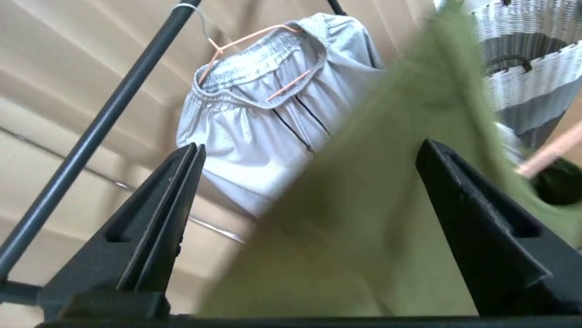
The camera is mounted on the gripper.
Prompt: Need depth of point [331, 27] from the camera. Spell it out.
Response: fifty-one centimetres

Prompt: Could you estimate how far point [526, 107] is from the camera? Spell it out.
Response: ninety-one centimetres

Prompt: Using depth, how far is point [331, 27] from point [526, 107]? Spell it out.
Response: seventy-seven centimetres

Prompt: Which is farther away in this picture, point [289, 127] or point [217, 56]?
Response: point [289, 127]

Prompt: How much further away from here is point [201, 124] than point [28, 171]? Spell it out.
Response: thirteen centimetres

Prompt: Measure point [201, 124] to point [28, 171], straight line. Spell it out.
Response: twenty-nine centimetres

